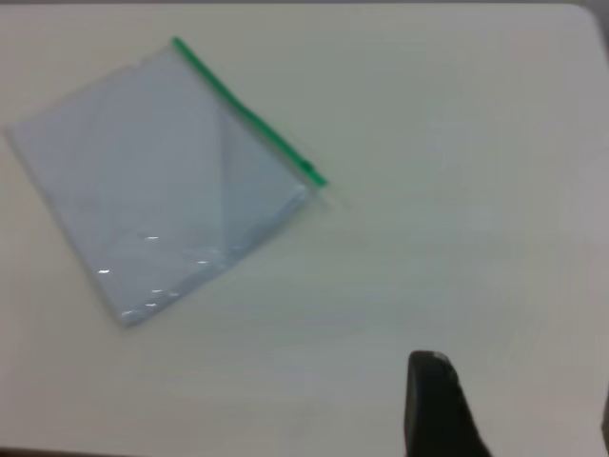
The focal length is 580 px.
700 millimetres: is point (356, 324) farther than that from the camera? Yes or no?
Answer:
no
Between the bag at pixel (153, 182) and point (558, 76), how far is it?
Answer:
450 millimetres
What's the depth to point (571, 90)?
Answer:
625 millimetres
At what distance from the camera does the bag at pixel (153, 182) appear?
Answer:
603 millimetres
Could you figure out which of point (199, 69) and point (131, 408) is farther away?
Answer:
point (199, 69)
